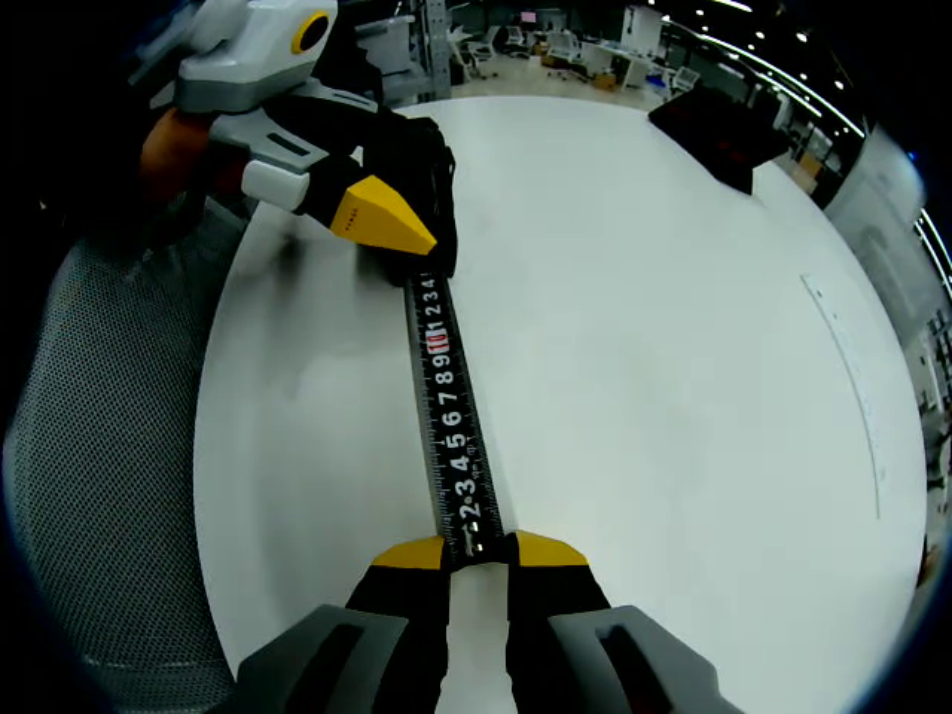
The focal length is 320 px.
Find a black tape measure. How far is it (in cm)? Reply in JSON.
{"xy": [461, 479], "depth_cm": 11.4}
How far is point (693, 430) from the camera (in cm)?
13.4
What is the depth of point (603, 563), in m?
0.114
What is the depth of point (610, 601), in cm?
10.6
